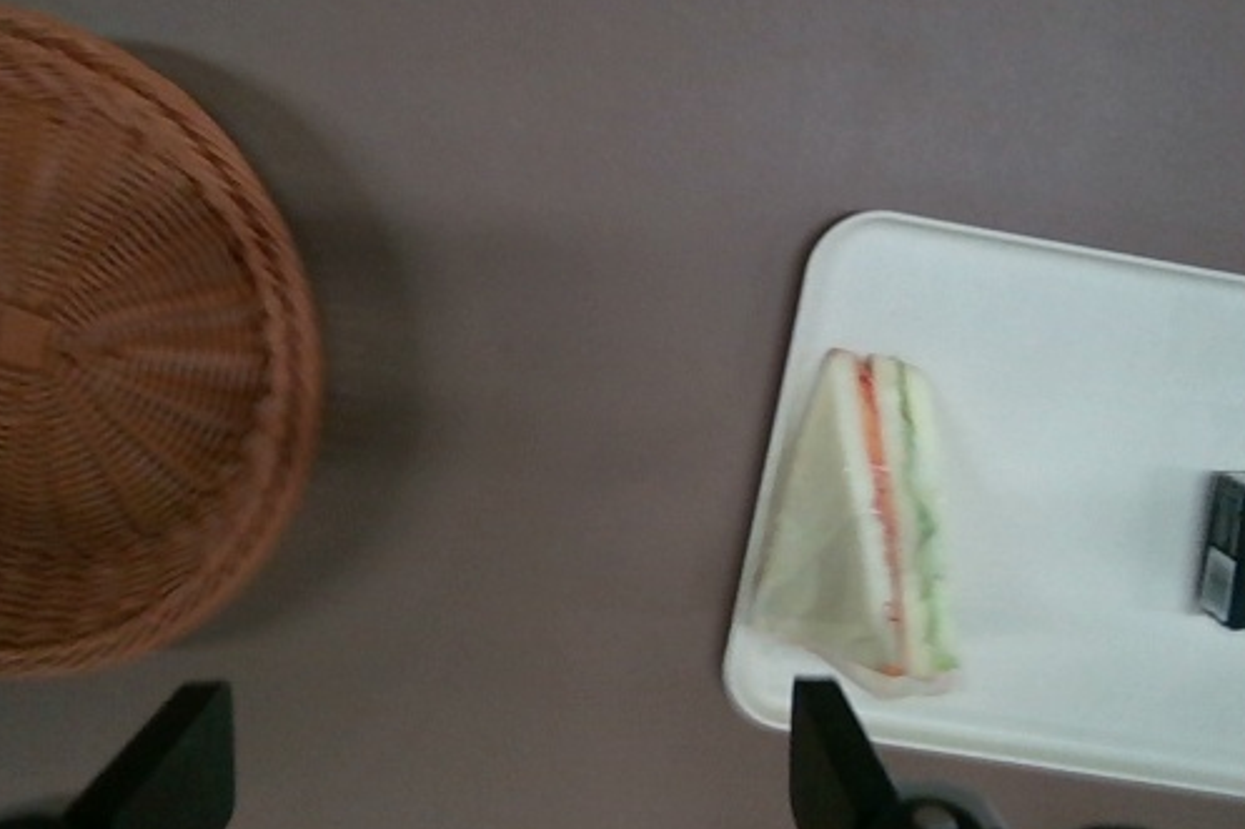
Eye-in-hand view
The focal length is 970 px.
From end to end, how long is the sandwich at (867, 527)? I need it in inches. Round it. 6 inches
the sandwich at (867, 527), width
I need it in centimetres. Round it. 8 centimetres
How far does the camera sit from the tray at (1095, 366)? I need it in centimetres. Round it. 47 centimetres
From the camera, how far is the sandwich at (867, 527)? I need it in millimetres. 457 millimetres
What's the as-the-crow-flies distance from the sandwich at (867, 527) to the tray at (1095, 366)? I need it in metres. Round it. 0.14 metres
